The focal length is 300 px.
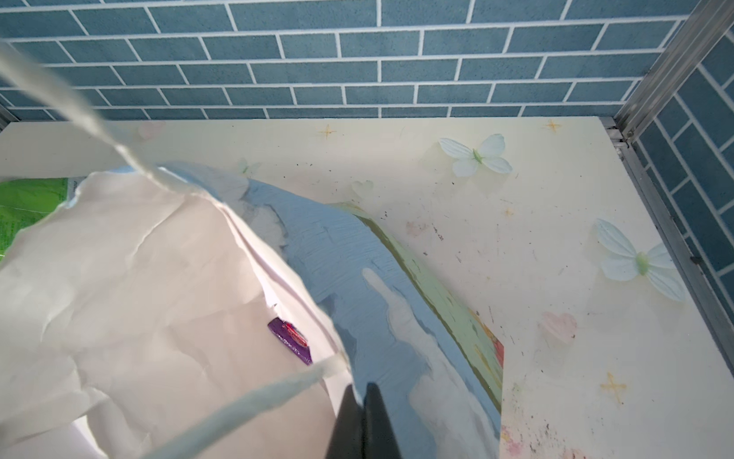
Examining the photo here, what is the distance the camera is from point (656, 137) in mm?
492

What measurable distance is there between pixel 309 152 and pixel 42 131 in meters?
0.526

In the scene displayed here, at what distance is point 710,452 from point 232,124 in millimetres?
708

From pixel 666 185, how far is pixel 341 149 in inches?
19.79

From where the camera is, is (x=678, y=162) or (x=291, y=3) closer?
(x=291, y=3)

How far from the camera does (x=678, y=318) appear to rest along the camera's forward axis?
343mm

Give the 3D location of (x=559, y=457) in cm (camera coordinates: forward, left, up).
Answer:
(28.4, -17.8, -19.8)

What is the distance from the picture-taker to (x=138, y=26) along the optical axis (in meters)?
0.436

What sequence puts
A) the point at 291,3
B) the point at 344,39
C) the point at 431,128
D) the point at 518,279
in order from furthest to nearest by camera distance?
the point at 431,128 > the point at 344,39 > the point at 291,3 > the point at 518,279

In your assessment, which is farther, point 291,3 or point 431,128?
point 431,128

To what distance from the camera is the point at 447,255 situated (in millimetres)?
390

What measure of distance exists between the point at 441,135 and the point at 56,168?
2.125ft

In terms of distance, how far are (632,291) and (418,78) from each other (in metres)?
0.392

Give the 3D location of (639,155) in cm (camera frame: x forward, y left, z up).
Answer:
(52.1, -46.1, 11.8)

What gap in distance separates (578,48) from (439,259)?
356mm

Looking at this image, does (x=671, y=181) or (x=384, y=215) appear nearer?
(x=384, y=215)

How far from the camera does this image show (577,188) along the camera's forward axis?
0.434 meters

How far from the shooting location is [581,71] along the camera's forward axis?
1.540 ft

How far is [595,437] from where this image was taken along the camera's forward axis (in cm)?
29.1

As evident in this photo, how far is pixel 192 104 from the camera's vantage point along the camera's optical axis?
0.541 m

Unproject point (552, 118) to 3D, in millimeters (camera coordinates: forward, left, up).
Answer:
(505, -306, 171)

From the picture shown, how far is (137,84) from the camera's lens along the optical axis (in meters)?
0.513

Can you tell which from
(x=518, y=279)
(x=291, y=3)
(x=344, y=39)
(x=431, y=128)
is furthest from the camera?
(x=431, y=128)
